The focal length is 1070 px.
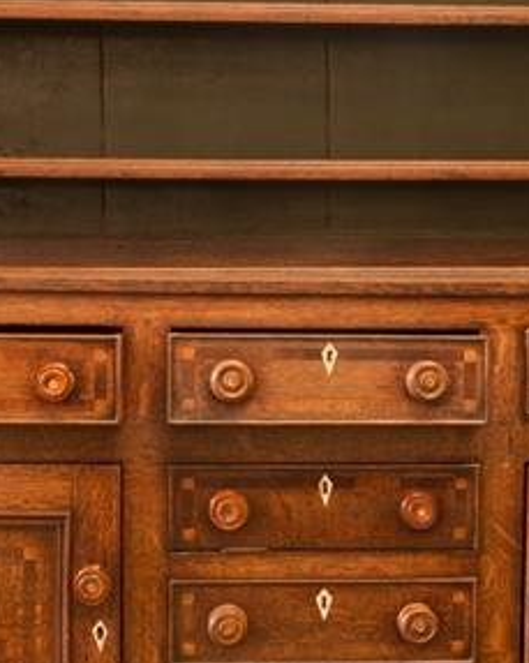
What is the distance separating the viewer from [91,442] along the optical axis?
1766 mm

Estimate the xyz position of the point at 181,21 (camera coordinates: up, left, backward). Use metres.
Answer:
(0.58, 0.16, -1.96)

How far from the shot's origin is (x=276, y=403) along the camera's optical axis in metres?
1.74

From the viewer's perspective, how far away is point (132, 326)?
1.74 m

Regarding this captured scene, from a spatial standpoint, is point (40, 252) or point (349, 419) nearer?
point (349, 419)

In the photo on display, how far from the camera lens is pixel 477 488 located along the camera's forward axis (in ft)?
5.86

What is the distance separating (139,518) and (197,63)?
0.88 meters

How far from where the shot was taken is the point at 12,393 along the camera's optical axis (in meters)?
1.74

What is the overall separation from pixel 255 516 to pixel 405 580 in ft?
0.87

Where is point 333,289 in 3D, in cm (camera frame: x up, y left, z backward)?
(7, -11, -171)

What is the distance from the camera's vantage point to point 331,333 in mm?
1734

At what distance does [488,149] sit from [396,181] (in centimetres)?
23

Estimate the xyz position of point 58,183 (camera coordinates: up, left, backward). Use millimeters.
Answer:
(292, 404, -2095)

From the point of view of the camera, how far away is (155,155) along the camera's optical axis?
82.9 inches

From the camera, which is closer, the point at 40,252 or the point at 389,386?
the point at 389,386

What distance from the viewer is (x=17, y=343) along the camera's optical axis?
173 cm

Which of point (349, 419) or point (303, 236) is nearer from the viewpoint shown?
point (349, 419)

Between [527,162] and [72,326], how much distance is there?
0.87 m

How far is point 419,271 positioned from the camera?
1.82m

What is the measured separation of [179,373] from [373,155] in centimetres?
67

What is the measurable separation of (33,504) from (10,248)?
1.80 ft
